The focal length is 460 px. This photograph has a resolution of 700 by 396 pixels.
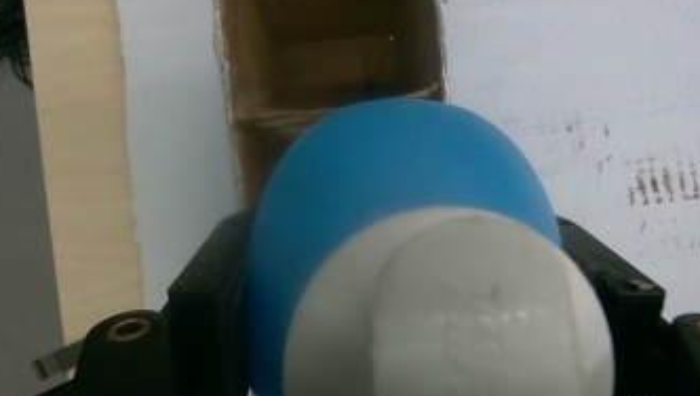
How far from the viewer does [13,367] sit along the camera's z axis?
108.9 cm

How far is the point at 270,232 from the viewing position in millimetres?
81

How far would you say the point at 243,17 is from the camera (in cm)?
26.2

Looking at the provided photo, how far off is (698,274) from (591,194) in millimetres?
115

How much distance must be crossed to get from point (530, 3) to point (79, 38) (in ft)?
1.291

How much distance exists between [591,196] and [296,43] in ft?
0.915

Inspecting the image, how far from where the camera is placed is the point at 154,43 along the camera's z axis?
0.395m

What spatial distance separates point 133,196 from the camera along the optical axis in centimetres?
39.6

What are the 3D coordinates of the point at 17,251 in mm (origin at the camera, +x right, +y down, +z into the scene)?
(-804, 130, 1093)

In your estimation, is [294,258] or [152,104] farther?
[152,104]

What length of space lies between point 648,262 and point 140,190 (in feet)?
1.441

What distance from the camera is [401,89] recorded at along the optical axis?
0.361 meters

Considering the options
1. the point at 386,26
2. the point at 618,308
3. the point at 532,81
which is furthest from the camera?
the point at 532,81

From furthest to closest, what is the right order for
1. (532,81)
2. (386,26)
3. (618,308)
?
(532,81), (386,26), (618,308)

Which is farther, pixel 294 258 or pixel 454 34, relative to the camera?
pixel 454 34

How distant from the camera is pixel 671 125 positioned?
0.387 meters

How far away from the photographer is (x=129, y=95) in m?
0.395

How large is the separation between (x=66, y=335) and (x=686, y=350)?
18.49 inches

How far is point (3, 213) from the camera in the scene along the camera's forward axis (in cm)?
109.6

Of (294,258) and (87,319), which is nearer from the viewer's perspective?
(294,258)

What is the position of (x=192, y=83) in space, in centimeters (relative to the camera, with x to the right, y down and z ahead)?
(-13.5, -9.8, 39.4)

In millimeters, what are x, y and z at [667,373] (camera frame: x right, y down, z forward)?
(49, 27, 69)

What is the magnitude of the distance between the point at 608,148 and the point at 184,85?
1.195ft
